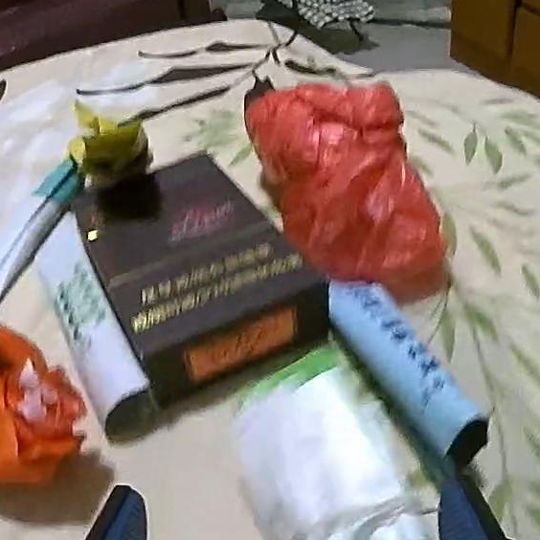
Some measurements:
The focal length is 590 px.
Input: The dark box at column 211, row 291 stays where it is. Does the plastic bag at column 359, row 213 need to be moved left or right to reach it?
Output: left
Input: Would you say the dark box at column 211, row 291 is narrower than 10 centimetres? True or false?
Output: true
